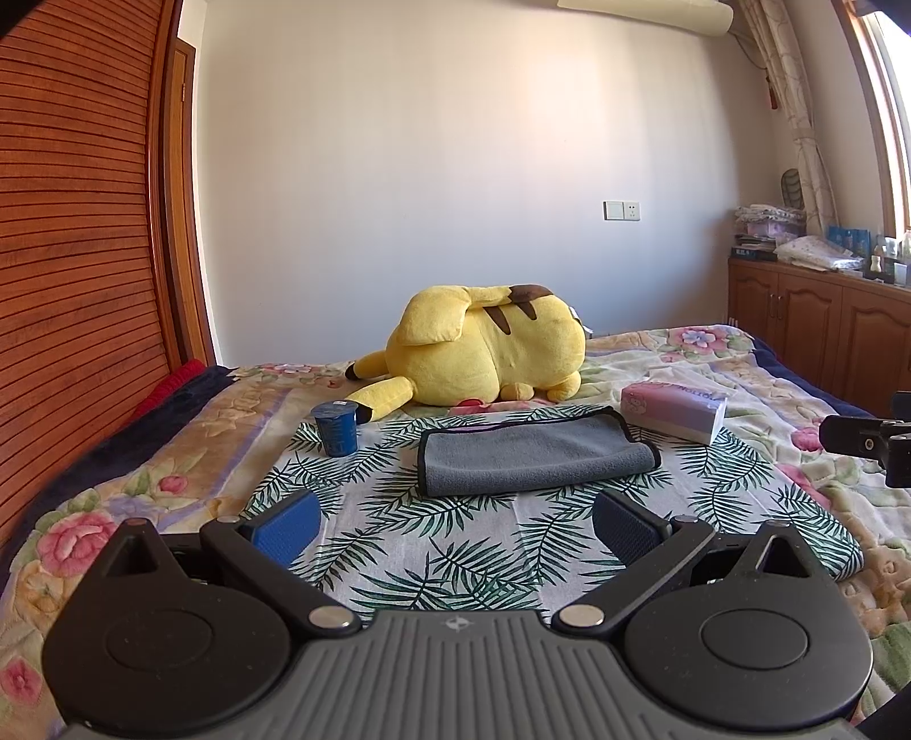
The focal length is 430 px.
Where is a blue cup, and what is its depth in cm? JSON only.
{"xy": [333, 417], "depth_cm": 56.2}
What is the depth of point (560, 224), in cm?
166.8
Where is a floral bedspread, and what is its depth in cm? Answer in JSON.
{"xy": [204, 476], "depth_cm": 53.3}
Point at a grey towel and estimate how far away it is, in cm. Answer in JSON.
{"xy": [523, 456], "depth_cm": 53.5}
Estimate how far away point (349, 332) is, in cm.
181.6
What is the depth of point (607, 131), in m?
1.515
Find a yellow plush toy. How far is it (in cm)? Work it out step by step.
Position in the image: (460, 342)
Endpoints: (458, 286), (470, 398)
Apparent size = sqrt((470 - 458)^2 + (398 - 286)^2) = 113 px
True size ≈ 21.3 cm
Distance from the camera = focal length * true size / apparent size = 430 * 21.3 / 113 = 81.1 cm
